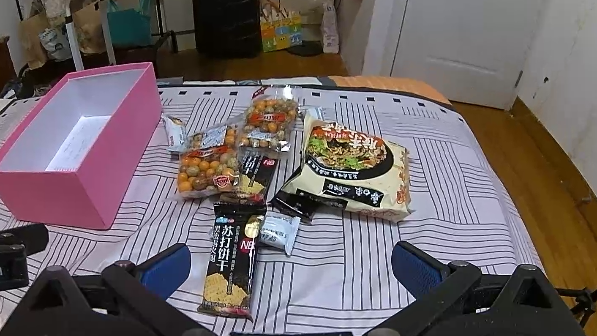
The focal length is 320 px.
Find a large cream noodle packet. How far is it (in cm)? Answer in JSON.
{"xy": [353, 172], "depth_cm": 40.4}
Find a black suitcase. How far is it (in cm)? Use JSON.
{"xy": [227, 6], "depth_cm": 146.4}
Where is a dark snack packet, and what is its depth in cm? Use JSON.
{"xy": [227, 292], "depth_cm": 30.8}
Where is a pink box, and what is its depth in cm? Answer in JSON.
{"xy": [44, 158], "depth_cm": 44.3}
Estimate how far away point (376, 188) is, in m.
0.39
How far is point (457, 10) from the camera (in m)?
1.19
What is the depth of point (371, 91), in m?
0.64
